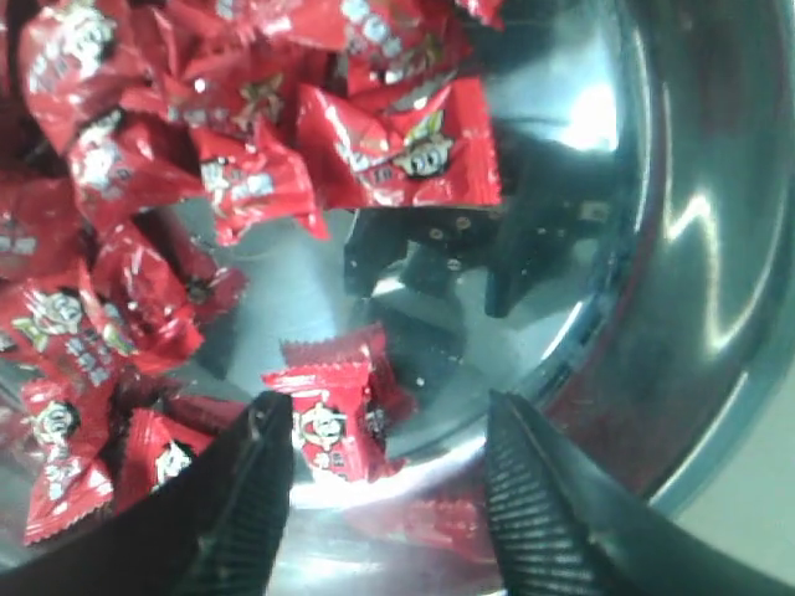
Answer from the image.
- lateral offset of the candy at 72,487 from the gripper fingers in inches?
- Left 3.3 inches.
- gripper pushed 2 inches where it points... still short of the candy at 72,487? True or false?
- False.
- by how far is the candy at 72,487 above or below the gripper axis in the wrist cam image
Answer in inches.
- Down 1.5 inches.
